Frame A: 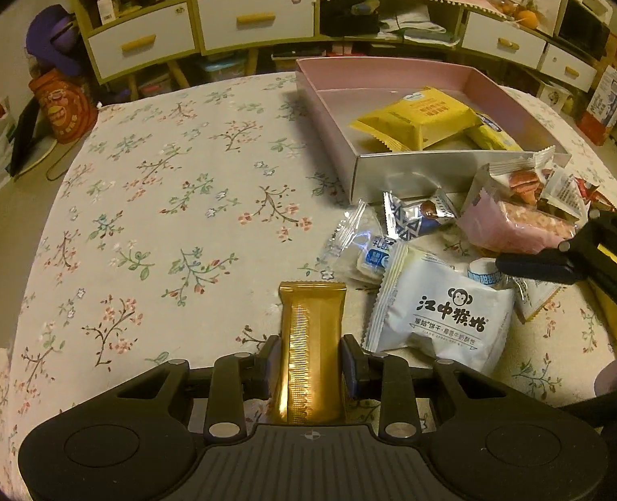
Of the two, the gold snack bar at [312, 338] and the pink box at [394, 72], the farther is the pink box.
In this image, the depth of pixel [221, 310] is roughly 7.1 in.
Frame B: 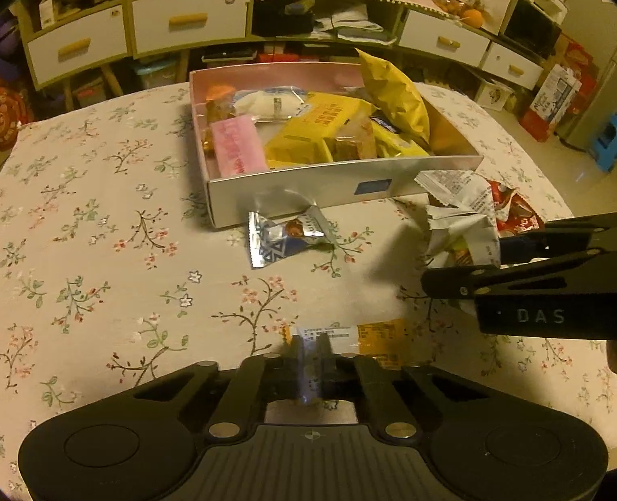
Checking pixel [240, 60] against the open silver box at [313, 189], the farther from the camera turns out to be pixel [240, 60].
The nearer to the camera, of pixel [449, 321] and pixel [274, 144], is pixel [449, 321].
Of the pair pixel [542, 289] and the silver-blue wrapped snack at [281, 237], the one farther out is the silver-blue wrapped snack at [281, 237].
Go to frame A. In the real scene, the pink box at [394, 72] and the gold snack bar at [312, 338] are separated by 13.4 in, point to point.
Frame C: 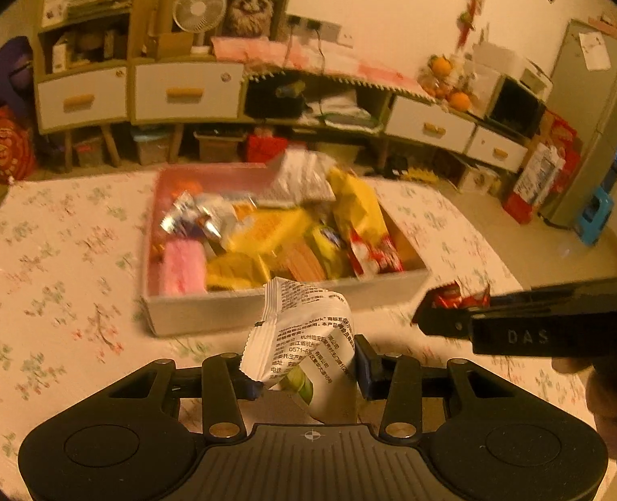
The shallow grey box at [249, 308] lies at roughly 8.7 in from the camera.
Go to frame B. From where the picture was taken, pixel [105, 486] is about 1.3 in away.
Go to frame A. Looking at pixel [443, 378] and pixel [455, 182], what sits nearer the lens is pixel [443, 378].
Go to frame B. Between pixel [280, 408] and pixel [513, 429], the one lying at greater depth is pixel [280, 408].
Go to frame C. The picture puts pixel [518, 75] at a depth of 38.1 in.
